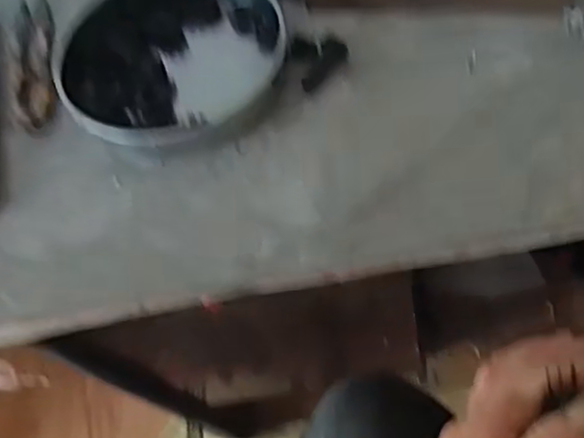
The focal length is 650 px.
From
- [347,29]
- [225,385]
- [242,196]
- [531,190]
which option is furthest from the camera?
[225,385]

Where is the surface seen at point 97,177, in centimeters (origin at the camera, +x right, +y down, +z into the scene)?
(-11.4, -2.5, 43.5)

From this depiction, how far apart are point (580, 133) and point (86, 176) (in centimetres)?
30.5

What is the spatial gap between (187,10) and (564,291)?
0.86 m

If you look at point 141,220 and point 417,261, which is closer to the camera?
point 417,261

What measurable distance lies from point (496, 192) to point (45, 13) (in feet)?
1.14

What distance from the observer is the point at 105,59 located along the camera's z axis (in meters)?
0.46

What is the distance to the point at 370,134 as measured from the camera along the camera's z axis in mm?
407

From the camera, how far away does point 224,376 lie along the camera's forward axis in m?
1.06

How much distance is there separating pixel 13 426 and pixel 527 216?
1.12 meters

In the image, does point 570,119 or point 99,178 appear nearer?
point 570,119

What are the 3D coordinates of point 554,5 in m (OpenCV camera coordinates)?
(0.180, -0.147, 0.422)

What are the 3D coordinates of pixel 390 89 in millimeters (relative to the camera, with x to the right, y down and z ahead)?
(66, -84, 421)

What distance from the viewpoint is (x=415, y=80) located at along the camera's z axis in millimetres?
422

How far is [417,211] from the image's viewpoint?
1.257 ft

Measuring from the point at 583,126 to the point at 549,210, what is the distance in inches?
2.39

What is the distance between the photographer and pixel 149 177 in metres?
0.43

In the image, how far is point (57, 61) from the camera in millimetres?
453

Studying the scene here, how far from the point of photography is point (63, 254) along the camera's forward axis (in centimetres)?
41.9

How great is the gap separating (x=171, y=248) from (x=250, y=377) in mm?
710

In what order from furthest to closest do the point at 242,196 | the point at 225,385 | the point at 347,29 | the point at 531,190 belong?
the point at 225,385, the point at 347,29, the point at 242,196, the point at 531,190

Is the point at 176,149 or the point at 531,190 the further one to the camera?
the point at 176,149

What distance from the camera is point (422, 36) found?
0.43 m
